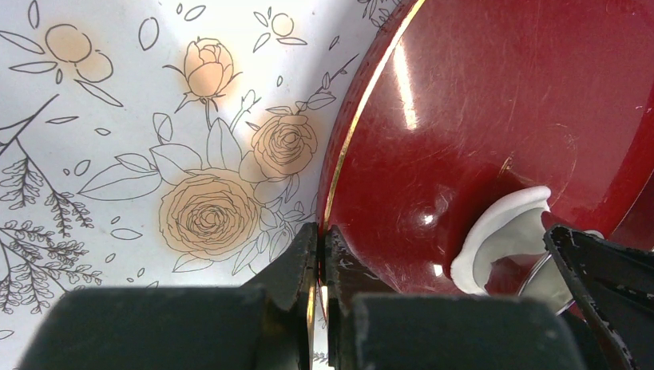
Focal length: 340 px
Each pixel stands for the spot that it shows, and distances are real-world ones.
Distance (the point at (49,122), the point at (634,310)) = 23 cm
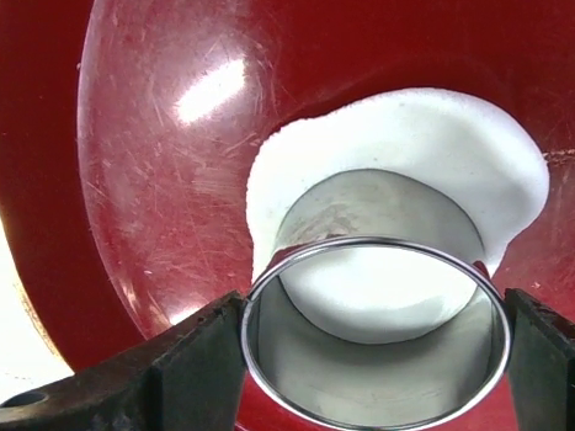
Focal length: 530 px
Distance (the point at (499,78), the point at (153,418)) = 11 cm
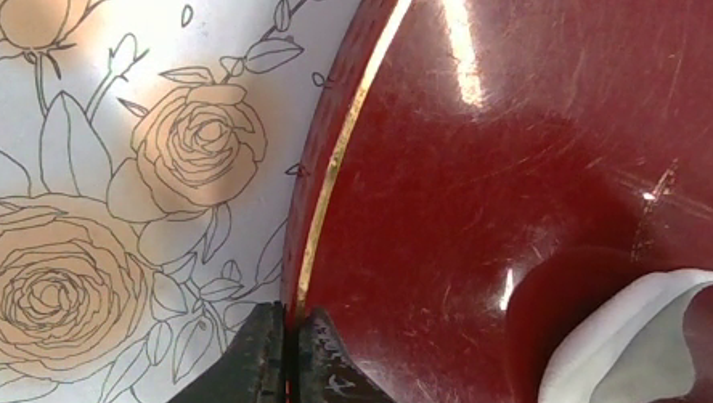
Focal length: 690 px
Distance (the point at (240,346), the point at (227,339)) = 4 cm
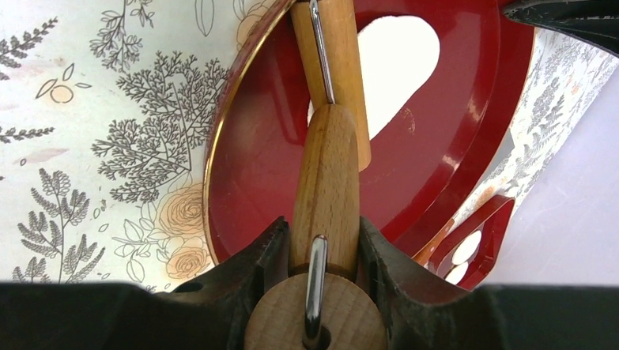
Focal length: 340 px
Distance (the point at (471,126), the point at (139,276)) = 31 cm
